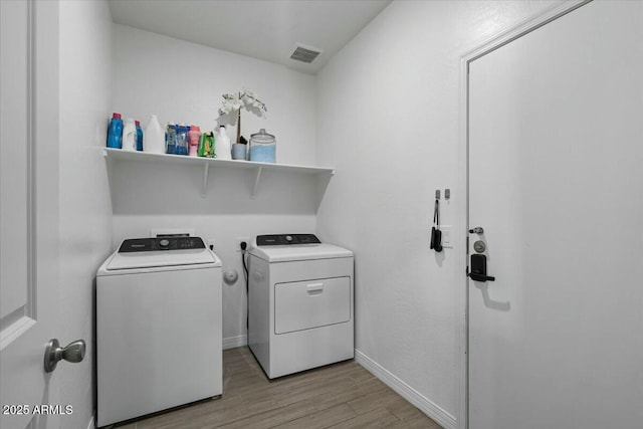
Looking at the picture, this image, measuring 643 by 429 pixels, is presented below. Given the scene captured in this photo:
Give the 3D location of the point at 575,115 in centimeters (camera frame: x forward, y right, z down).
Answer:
(113, 96, -38)

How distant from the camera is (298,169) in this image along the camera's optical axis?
2699 mm

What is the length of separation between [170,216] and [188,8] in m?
1.53

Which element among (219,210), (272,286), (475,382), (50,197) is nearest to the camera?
(50,197)

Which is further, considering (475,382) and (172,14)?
(172,14)

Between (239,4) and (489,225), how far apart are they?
2.11m

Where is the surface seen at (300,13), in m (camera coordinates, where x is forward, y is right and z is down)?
(2.13, -0.15, -1.43)

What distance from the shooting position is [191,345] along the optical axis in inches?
70.6

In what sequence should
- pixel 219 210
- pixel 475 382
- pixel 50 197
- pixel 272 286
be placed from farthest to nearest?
pixel 219 210
pixel 272 286
pixel 475 382
pixel 50 197

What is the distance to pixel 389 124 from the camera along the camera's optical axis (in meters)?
2.04

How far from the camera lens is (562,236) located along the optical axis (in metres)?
1.17

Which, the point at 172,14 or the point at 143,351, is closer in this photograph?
the point at 143,351

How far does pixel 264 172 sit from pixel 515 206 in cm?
208

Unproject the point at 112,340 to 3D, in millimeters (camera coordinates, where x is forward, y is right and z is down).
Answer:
(1615, -1133, 679)

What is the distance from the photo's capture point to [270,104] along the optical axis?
285 centimetres

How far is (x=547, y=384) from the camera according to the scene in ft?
3.97

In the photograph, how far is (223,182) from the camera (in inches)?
104

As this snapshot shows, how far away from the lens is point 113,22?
225 centimetres

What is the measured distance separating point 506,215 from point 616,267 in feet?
1.33

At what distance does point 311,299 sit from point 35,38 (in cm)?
196

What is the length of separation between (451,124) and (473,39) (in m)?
0.41

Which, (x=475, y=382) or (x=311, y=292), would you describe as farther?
(x=311, y=292)

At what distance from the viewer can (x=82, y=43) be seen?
1.31 metres
